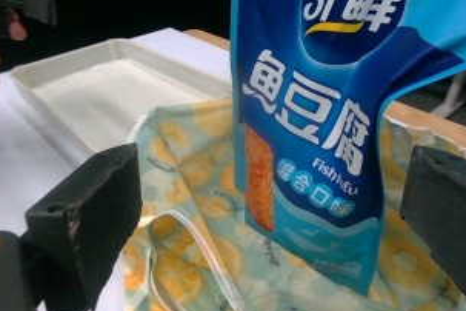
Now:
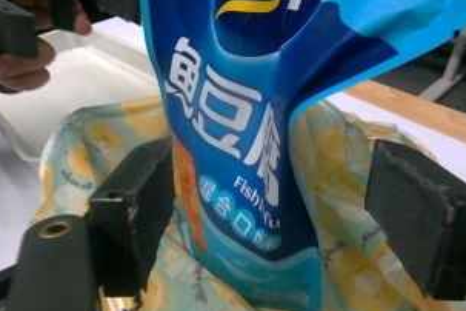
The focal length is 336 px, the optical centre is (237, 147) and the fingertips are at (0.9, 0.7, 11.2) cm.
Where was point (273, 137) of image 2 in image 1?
[359, 121]
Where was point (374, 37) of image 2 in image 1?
[446, 50]
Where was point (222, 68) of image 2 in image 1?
[308, 73]
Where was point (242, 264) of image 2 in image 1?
[311, 233]
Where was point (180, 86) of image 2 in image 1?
[260, 89]
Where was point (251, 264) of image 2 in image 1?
[320, 232]
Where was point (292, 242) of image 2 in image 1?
[361, 210]
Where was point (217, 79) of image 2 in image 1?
[304, 81]
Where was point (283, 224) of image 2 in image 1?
[359, 191]
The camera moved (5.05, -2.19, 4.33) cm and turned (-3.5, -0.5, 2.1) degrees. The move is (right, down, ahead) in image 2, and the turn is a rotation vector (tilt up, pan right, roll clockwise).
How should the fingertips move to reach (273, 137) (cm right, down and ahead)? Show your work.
Match in image 1: (359, 121)
Lens distortion: small
Without the rotation = (359, 121) rotated by (3.5, 0.5, -2.1) degrees = (362, 96)
Parallax in x = 362 − 273 = 89 px
Pixels from centre = 362 − 237 = 125 px
Depth = (focal length × move right − pixels from centre × move ahead) ÷ parallax = (336 × 5.05 − 125 × 4.33) ÷ 89 = (1696.8 − 541.25) ÷ 89 = 1155.55 ÷ 89 = 13.0 cm
Right of the camera = (x − centre x) × depth ÷ focal length = (273 − 237) × 13.0 ÷ 336 = 1.4 cm
Down from the camera = (y − centre y) × depth ÷ focal length = (137 − 147) × 13.0 ÷ 336 = -0.4 cm
Offset = (right, down, depth) − fingertips = (1.4, -0.4, 13.0) − (0.9, 0.7, 11.2) = (0.5, -1.1, 1.8) cm
Between the fingers? no
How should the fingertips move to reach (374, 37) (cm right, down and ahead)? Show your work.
Match in image 1: (446, 50)
Lens distortion: small
Without the rotation = (446, 50) rotated by (3.5, 0.5, -2.1) degrees = (450, 19)
Parallax in x = 450 − 374 = 76 px
Pixels from centre = 450 − 237 = 213 px
Depth = (focal length × move right − pixels from centre × move ahead) ÷ parallax = (336 × 5.05 − 213 × 4.33) ÷ 76 = (1696.8 − 922.29) ÷ 76 = 774.51 ÷ 76 = 10.2 cm
Right of the camera = (x − centre x) × depth ÷ focal length = (374 − 237) × 10.2 ÷ 336 = 4.2 cm
Down from the camera = (y − centre y) × depth ÷ focal length = (37 − 147) × 10.2 ÷ 336 = -3.3 cm
Offset = (right, down, depth) − fingertips = (4.2, -3.3, 10.2) − (0.9, 0.7, 11.2) = (3.3, -4.0, -1.0) cm
Between the fingers? no
